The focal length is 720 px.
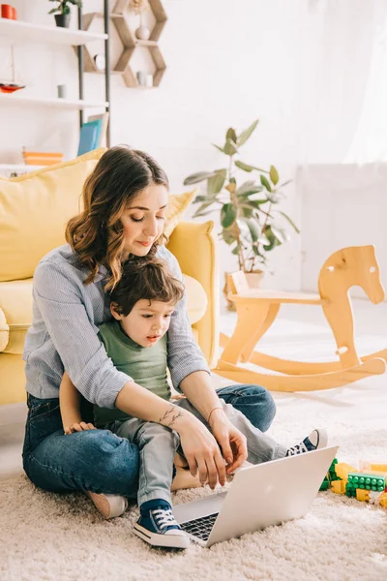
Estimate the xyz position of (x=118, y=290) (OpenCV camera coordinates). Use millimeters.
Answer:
(-156, -1, 1490)

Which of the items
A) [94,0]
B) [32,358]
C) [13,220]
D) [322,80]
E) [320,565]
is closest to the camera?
[320,565]

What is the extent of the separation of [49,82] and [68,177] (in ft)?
5.66

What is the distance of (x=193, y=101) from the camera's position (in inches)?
173

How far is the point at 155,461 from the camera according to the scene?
1.33 metres

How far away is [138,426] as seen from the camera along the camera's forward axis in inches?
56.1

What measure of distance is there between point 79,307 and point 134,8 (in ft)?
10.2

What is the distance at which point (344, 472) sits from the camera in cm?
154

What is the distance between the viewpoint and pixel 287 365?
262 centimetres

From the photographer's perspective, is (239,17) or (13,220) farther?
(239,17)

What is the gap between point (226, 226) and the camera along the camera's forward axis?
13.0 ft

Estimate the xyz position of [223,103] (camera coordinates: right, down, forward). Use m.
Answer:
(0.19, -1.18, 4.53)

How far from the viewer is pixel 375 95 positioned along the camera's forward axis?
442cm

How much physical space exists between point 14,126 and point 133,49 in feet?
2.68

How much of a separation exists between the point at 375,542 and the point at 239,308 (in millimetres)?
1362

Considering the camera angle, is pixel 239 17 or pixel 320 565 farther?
pixel 239 17

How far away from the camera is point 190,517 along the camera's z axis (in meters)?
1.38

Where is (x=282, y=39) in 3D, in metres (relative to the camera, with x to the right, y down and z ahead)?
(0.58, -1.66, 4.73)

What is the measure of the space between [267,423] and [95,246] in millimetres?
602

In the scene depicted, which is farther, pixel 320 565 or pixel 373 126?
pixel 373 126

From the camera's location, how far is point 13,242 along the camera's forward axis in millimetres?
2207

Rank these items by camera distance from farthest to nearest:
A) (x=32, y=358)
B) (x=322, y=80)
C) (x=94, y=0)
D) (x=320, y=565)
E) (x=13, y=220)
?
(x=322, y=80) > (x=94, y=0) > (x=13, y=220) > (x=32, y=358) > (x=320, y=565)

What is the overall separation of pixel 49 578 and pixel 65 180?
4.82 ft
